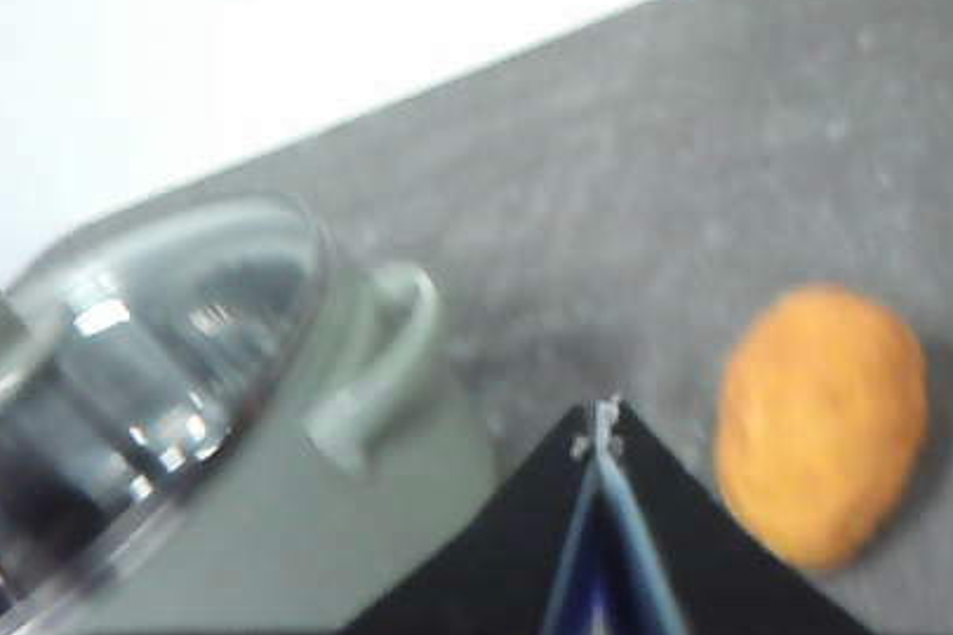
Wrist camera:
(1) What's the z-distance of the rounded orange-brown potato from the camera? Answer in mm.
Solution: 326 millimetres
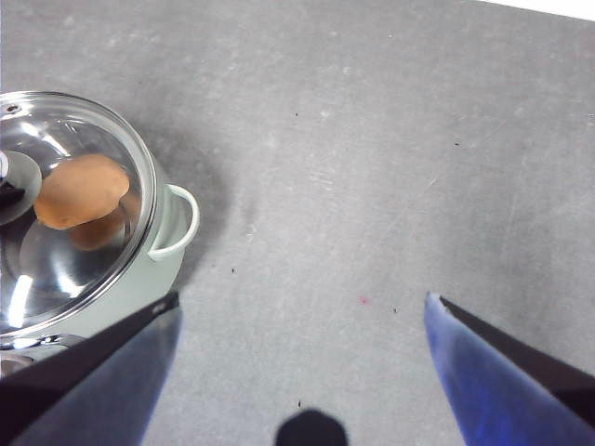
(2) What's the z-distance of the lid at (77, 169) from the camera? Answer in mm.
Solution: 411 millimetres
